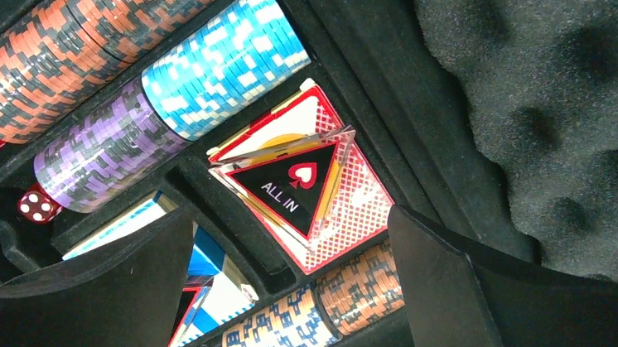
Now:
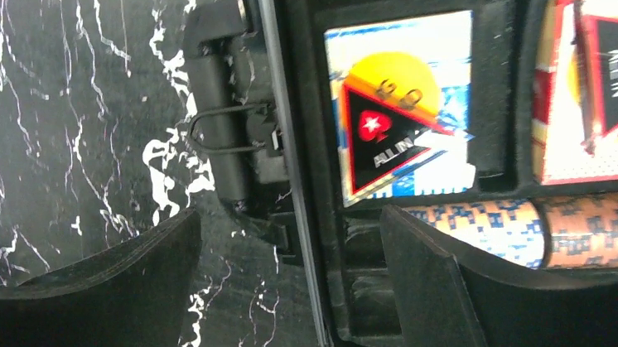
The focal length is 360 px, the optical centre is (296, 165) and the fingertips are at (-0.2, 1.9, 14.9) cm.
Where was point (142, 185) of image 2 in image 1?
out of view
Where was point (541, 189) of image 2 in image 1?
[313, 273]
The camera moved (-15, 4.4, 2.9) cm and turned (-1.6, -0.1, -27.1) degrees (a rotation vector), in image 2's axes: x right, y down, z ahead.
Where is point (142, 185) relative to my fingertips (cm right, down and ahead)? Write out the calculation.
Same point in image 1: out of view, so can't triangulate
Estimated depth ≈ 25.6 cm
Right of the camera = (x - centre x) * depth / focal length = (142 - 296) * 25.6 / 360 = -11.0 cm
Down from the camera = (y - centre y) * depth / focal length = (185 - 165) * 25.6 / 360 = 1.4 cm
Offset = (right, down, depth) - fingertips = (-11.0, 1.4, 25.6) - (-0.2, 1.9, 14.9) = (-10.8, -0.5, 10.7) cm
Between the fingers? no
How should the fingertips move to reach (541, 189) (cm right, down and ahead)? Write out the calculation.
Same point in image 1: (313, 273)
Lens distortion: small
Corrected for the turn = (313, 273) rotated by (1.6, 0.1, 27.1) degrees = (265, 259)
Shift in x = 265 - 541 = -276 px
Pixels from centre = 265 - 296 = -31 px
Depth = (focal length * move right - pixels from centre * move ahead) / shift = (360 * (-15) - (-31) * 2.9) / (-276) = (-5400 - (-89.9)) / (-276) = -5310.1 / (-276) = 19.2 cm
Right of the camera = (x - centre x) * depth / focal length = (541 - 296) * 19.2 / 360 = 13.1 cm
Down from the camera = (y - centre y) * depth / focal length = (189 - 165) * 19.2 / 360 = 1.3 cm
Offset = (right, down, depth) - fingertips = (13.1, 1.3, 19.2) - (-0.2, 1.9, 14.9) = (13.3, -0.6, 4.3) cm
Between the fingers? no
